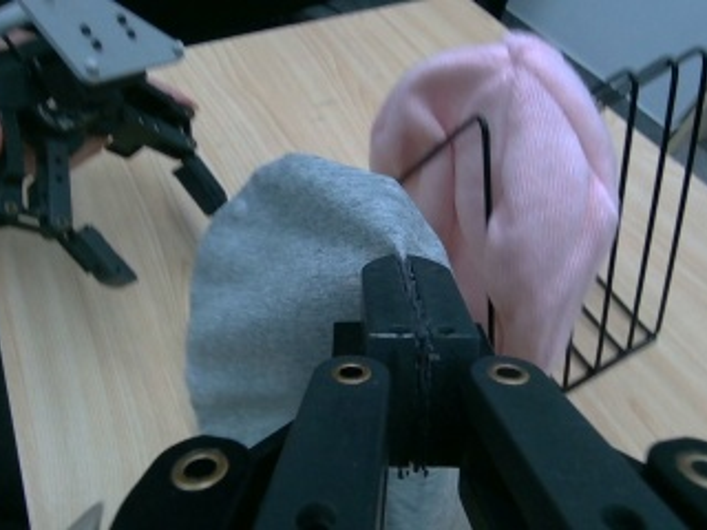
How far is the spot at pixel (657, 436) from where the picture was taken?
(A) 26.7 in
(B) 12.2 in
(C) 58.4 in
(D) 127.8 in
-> B
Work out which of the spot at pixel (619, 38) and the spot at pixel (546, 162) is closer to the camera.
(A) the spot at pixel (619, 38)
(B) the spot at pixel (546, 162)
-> B
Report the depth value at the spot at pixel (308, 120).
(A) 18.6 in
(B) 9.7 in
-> A
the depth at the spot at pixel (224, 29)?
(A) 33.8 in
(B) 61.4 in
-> B
